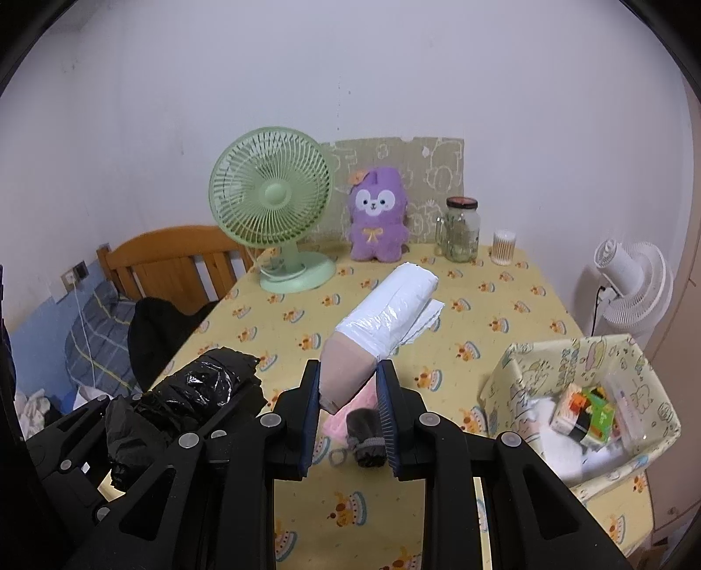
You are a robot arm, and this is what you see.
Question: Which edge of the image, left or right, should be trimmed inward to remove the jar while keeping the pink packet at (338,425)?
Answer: Right

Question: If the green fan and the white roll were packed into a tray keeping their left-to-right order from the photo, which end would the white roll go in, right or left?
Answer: Right

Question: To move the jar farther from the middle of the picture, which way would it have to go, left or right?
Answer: Right

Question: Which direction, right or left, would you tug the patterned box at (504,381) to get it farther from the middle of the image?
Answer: Right

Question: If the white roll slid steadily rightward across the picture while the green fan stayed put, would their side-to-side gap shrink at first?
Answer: No

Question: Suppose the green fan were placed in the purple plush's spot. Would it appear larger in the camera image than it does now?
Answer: No

